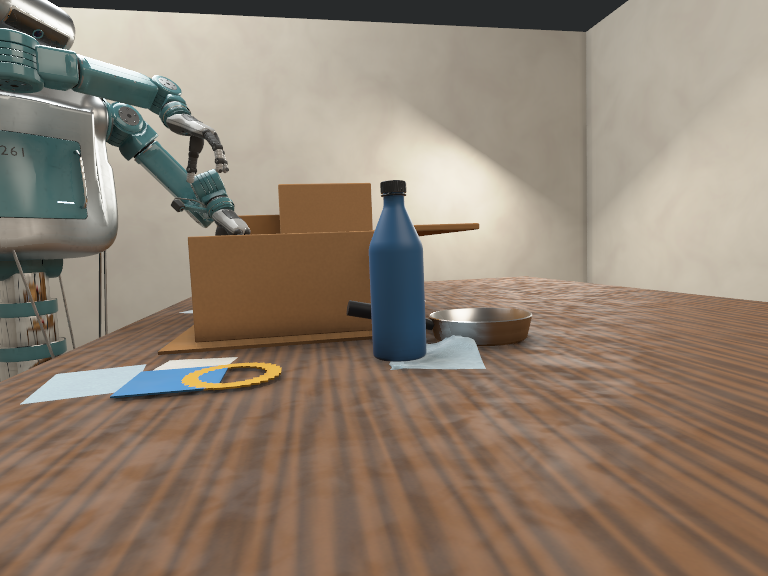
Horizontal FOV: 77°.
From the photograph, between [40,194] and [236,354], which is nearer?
[236,354]

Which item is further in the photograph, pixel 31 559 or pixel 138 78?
pixel 138 78

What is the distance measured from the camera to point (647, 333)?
70.5 centimetres

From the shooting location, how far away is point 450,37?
2905 mm

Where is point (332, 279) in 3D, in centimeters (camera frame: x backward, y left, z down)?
(-76.4, 8.1, -1.3)

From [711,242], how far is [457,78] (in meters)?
1.657

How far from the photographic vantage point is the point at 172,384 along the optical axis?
50.7 centimetres

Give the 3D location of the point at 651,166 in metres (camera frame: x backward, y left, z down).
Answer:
(-2.573, -1.422, -0.646)

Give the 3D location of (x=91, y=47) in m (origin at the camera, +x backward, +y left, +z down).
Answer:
(-2.556, 1.545, -1.270)

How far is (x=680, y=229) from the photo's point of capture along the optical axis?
7.886 ft

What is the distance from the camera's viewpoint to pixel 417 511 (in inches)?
10.04

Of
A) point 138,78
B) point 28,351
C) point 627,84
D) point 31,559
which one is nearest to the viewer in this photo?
point 31,559

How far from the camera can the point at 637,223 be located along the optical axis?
2700mm

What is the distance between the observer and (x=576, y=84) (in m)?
3.077

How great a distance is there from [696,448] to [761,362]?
28.9 centimetres

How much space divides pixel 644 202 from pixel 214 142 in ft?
7.901

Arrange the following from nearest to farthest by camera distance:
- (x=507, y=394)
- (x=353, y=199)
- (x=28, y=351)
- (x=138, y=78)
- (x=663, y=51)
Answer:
(x=507, y=394)
(x=138, y=78)
(x=28, y=351)
(x=353, y=199)
(x=663, y=51)

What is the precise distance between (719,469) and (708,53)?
257.1 cm

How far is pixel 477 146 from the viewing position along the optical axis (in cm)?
298.6

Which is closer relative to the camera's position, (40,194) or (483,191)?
(40,194)

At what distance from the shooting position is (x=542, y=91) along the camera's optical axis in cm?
303.8

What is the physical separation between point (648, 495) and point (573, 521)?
5.4cm

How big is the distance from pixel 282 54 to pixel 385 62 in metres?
0.593
